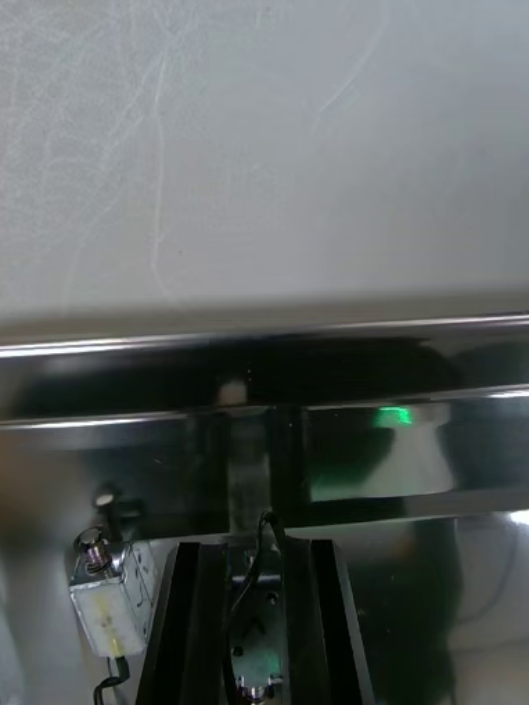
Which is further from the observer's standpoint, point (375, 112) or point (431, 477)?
point (431, 477)

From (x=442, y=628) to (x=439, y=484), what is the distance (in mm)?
43

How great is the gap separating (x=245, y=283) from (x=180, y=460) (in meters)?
0.041

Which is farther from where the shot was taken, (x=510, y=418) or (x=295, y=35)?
(x=510, y=418)

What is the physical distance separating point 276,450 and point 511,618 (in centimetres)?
7.8

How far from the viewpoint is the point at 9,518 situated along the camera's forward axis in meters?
0.119

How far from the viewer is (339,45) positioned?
88 millimetres

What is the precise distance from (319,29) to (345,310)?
0.050m

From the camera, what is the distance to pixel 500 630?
0.464ft

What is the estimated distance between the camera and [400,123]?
0.306ft

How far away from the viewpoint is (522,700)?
0.498ft

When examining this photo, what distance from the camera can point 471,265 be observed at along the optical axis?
0.104 metres

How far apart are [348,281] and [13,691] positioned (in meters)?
0.128

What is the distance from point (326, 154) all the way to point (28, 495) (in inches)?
3.63

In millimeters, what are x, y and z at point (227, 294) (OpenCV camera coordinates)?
(-7, -11, 104)

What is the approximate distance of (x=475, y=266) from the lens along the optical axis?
104mm

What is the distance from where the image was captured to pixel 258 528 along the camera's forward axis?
12.0cm

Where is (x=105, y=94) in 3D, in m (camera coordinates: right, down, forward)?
(-0.027, -0.044, 0.089)

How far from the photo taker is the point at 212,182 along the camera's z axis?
96 mm

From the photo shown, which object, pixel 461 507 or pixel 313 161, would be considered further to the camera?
pixel 461 507

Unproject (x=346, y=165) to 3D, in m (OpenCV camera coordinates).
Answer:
(0.015, -0.034, 0.096)
